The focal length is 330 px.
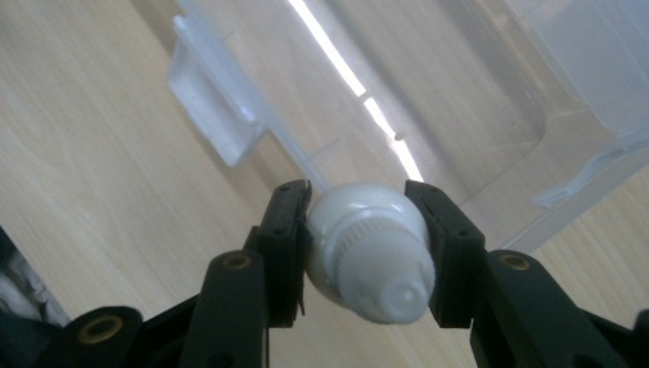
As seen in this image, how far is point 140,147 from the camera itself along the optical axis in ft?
0.824

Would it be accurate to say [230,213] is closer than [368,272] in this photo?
No

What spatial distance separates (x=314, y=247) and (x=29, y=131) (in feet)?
0.923

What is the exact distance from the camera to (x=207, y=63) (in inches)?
6.14

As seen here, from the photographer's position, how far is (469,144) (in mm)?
261

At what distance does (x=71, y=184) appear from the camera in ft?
0.818

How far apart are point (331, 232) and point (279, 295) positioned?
0.060ft

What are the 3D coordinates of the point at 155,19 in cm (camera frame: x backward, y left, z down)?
(-25.1, 12.8, -12.5)

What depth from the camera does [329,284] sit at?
0.075 m

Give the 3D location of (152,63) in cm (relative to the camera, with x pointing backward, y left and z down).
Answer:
(-25.1, 13.0, -9.1)

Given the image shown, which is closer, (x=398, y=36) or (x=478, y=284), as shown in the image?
(x=478, y=284)

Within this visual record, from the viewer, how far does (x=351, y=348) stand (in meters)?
0.258

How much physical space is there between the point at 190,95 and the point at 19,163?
6.34 inches

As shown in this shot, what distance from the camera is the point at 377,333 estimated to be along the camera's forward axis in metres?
0.258

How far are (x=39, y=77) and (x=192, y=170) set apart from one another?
0.439 ft

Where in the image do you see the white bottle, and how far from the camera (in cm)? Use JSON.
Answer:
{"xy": [371, 249], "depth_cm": 6.6}

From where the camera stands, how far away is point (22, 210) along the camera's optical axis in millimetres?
248

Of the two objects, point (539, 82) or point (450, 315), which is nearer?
point (450, 315)
